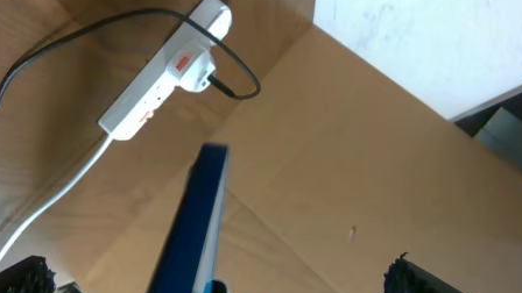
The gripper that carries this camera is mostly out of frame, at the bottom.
(1) Is the gripper's aim off the white adapter @ x=181, y=68 by no more than 3 centimetres? (yes/no)
Solution: no
(2) From the fingertips, how far forward (along the gripper axis) is the white adapter @ x=181, y=68?
Solution: approximately 35 centimetres
